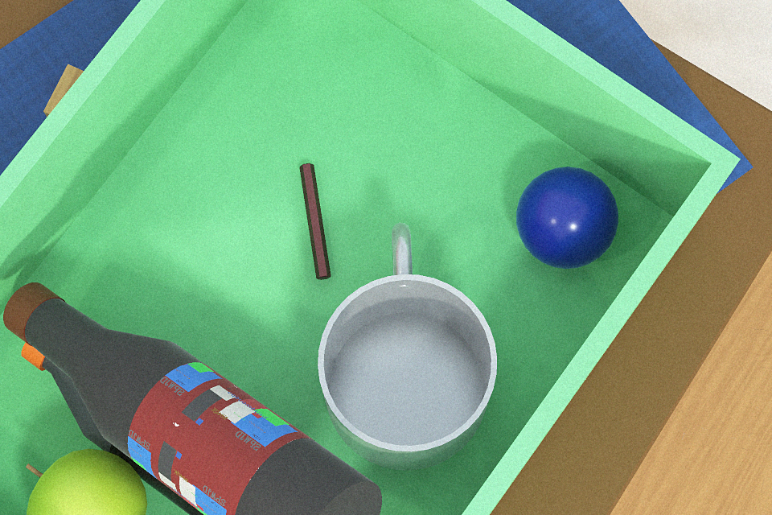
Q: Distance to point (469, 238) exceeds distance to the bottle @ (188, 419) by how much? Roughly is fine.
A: Approx. 0.16 m.
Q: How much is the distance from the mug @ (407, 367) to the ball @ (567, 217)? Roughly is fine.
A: Approx. 0.12 m.
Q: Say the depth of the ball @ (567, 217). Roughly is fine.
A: Approx. 0.96 m.
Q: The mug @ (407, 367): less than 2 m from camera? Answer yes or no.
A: Yes.
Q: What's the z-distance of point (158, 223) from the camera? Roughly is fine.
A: Approx. 1.02 m.
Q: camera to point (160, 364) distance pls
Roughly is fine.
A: Approx. 0.88 m.
